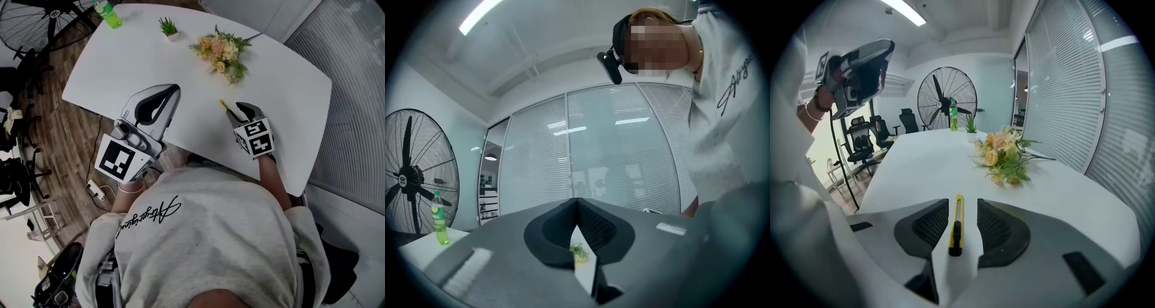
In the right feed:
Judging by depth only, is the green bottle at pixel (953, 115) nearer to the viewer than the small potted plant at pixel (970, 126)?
No
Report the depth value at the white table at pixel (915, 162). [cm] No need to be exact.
It's 27 cm away.
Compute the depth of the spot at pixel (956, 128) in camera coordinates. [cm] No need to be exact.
I'd say 73 cm.
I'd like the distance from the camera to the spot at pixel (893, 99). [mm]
Depth: 2128 mm.
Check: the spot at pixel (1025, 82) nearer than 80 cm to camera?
No
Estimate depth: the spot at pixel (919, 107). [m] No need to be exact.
Estimated at 1.04 m.
